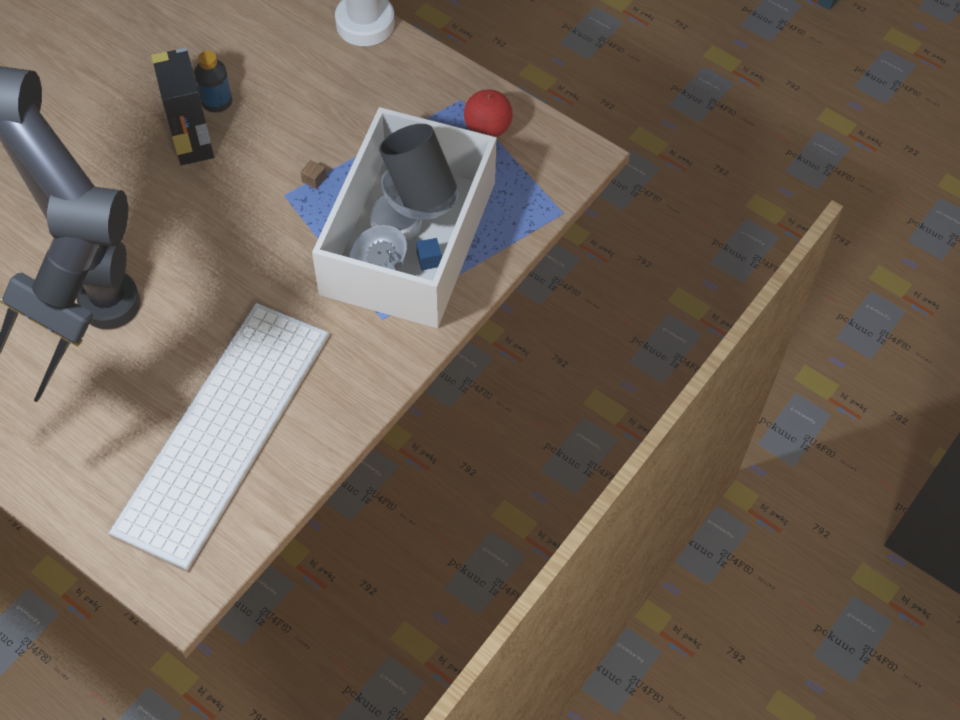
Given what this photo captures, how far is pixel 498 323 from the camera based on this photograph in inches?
126.59

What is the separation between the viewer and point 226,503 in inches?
81.09

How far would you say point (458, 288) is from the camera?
2261 mm

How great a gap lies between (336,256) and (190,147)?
0.386 m

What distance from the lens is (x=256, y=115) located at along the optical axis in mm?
2434

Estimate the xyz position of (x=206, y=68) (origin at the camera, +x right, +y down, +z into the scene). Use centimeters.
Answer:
(-45.7, -48.7, 235.5)

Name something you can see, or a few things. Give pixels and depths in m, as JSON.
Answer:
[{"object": "box", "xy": [182, 106], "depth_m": 2.257}, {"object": "mug", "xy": [418, 167], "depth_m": 2.166}]

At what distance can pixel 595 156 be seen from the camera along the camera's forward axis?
2397 millimetres

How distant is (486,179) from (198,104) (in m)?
0.478

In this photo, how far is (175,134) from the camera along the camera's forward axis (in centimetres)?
230.7

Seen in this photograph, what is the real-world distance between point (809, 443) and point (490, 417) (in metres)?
0.698

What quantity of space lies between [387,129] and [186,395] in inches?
21.63

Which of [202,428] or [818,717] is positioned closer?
[202,428]

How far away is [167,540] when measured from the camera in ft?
6.643

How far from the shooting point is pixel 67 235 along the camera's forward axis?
1751 mm

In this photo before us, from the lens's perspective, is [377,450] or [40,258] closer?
[40,258]

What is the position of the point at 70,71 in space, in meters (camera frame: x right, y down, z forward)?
(-0.720, -0.508, 2.479)

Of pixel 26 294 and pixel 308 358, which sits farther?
pixel 308 358
